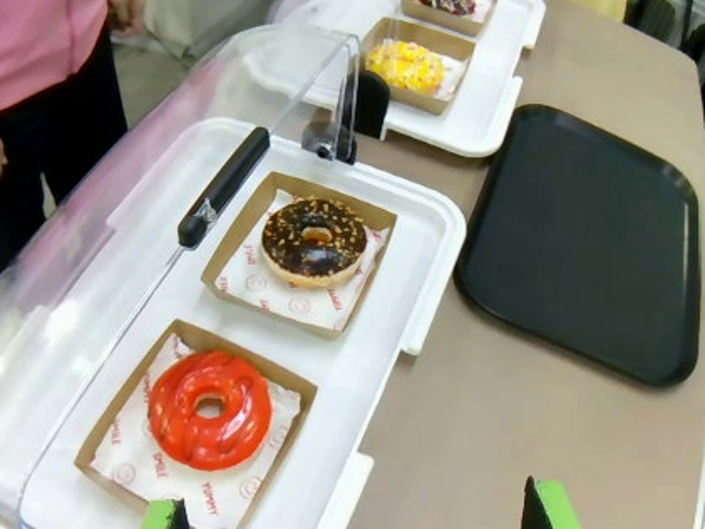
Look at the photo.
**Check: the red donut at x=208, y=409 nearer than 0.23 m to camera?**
No

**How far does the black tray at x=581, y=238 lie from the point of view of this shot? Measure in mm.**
Somewhere near 623 mm.

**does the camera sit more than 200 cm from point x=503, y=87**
No

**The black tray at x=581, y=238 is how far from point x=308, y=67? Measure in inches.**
Just about 13.7 in.

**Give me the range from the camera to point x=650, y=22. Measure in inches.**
Maybe 69.6 in.

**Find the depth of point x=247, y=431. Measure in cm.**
Its depth is about 41.2 cm.

